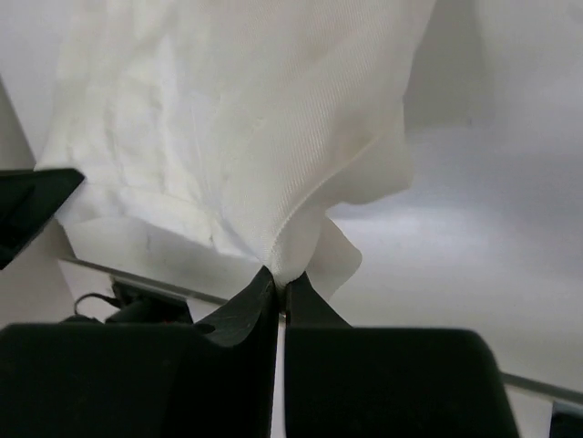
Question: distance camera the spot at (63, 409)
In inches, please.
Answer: Roughly 1.2 inches from the viewpoint.

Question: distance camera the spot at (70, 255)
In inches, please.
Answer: Roughly 28.3 inches from the viewpoint.

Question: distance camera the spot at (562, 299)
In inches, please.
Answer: Roughly 9.5 inches from the viewpoint.

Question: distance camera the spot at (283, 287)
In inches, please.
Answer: Roughly 4.3 inches from the viewpoint.

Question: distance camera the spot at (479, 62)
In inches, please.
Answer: Roughly 8.5 inches from the viewpoint.

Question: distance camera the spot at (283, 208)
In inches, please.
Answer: Roughly 5.2 inches from the viewpoint.

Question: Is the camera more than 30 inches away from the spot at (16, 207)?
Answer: Nope

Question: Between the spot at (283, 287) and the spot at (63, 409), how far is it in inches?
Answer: I'd say 3.2 inches.

